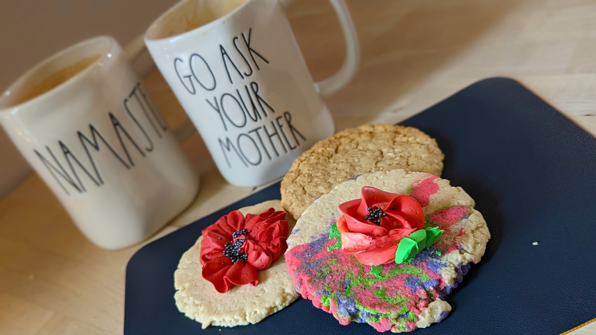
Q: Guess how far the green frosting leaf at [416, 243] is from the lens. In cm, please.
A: 33
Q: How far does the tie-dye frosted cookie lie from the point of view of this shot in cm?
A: 34
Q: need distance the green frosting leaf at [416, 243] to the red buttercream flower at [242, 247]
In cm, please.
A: 10
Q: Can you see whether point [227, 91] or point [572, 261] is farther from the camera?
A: point [227, 91]
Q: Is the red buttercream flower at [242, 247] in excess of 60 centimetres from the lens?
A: No.
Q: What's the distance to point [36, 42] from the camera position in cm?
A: 55
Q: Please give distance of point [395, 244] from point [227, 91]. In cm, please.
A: 14
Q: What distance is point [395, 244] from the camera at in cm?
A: 34
